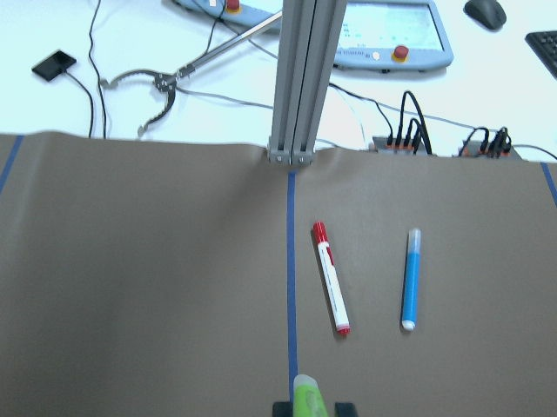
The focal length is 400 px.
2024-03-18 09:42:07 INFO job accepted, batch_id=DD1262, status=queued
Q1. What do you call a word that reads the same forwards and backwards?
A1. A palindrome

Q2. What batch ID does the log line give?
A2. DD1262

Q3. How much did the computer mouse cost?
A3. The photo can't tell.

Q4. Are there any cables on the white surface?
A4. Yes, there are.

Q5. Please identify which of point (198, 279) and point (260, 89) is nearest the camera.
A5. Point (198, 279).

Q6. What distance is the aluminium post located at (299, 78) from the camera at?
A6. ~44.8 cm.

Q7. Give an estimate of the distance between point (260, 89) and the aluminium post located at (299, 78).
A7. ~40.8 cm.

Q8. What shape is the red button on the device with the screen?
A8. The red button is round.

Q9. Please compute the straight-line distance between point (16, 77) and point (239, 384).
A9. ~76.3 cm.

